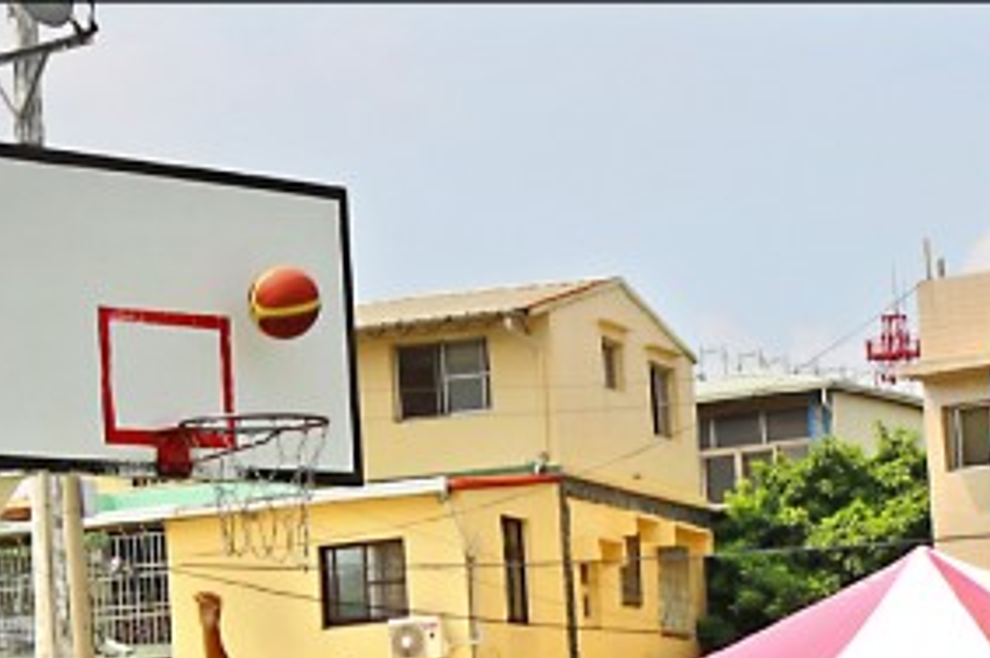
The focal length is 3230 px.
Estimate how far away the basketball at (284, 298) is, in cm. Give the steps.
Edge pixels: (285, 265), (285, 340)
Actual size ≈ 29.5 cm
Apparent size = 340 − 265 = 75 px
Depth = focal length × actual size / apparent size = 3230 × 29.5 / 75 = 1270.5 cm
